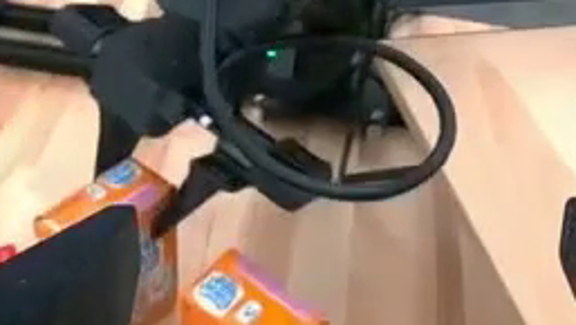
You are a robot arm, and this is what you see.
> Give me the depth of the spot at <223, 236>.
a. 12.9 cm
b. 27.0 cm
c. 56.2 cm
c.
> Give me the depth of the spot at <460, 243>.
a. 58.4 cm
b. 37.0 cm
a.
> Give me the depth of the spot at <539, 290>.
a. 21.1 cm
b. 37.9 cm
b.
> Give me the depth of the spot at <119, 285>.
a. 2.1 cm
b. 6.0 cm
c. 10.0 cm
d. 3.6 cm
c.
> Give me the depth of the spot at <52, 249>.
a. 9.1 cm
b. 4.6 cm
a.
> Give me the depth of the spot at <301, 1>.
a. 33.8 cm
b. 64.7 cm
a.
